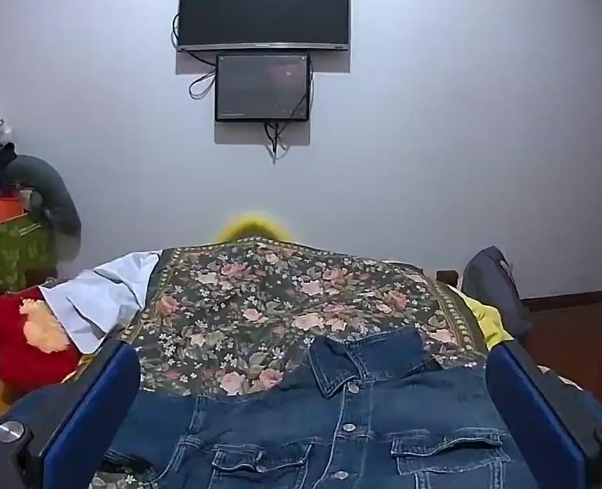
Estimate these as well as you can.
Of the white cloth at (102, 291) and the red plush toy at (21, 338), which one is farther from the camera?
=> The more distant is the white cloth.
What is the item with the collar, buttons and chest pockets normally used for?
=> It is normally worn on the upper body as clothing.
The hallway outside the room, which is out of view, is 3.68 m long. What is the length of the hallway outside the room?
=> The hallway is 3.68 m long.
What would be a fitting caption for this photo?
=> A denim jacket lies on a floral cover between two blue gripper fingers.
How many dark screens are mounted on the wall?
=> There are two dark screens on the wall.
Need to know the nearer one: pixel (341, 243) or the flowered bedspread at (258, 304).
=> That's the flowered bedspread at (258, 304).
